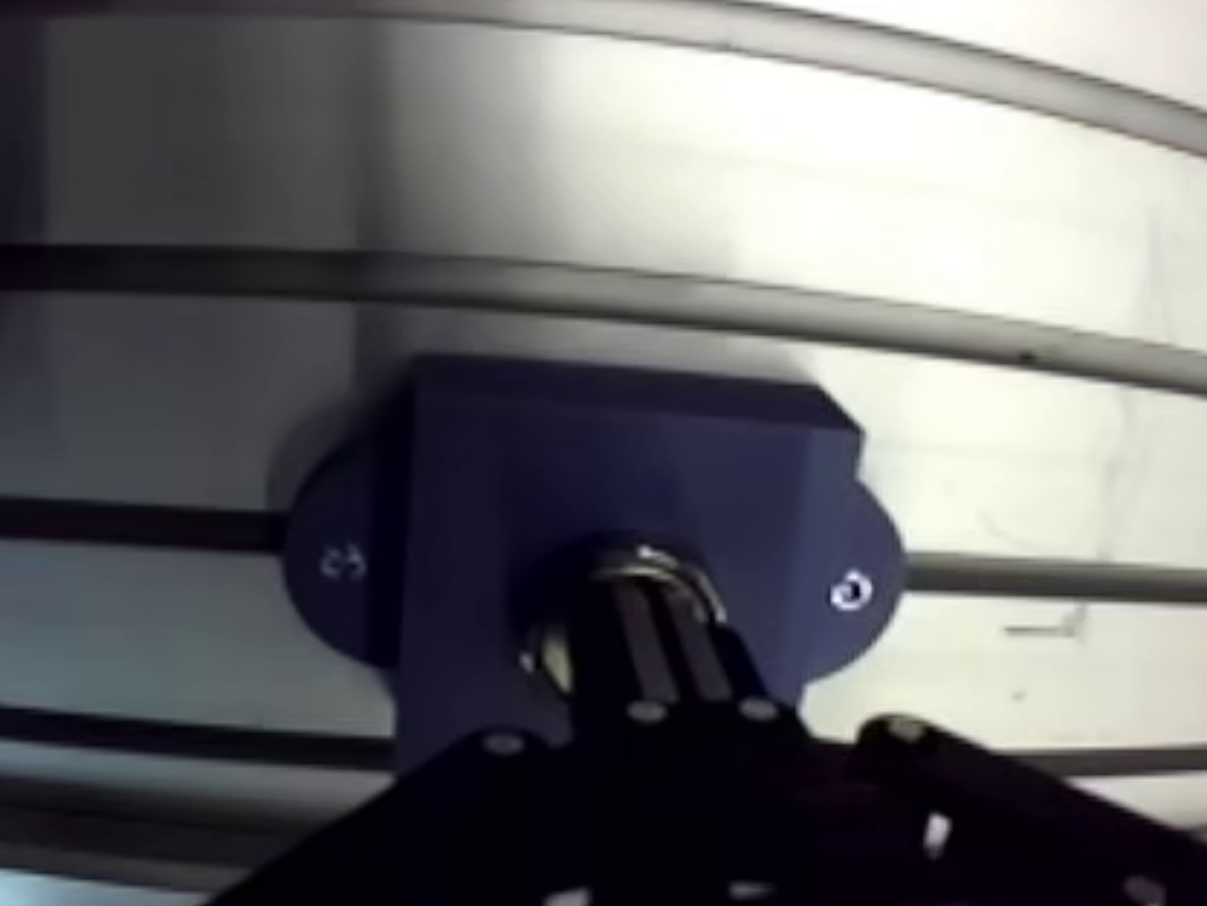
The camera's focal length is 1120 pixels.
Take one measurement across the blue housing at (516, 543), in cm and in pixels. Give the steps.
Real size: about 10.4 cm
Opposite edges: (284, 587), (859, 480)
Size in pixels = sqrt((859 - 284)^2 + (587 - 480)^2) = 585 px
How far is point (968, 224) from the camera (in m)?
0.18
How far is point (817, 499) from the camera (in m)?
0.18
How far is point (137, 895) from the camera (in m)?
0.23
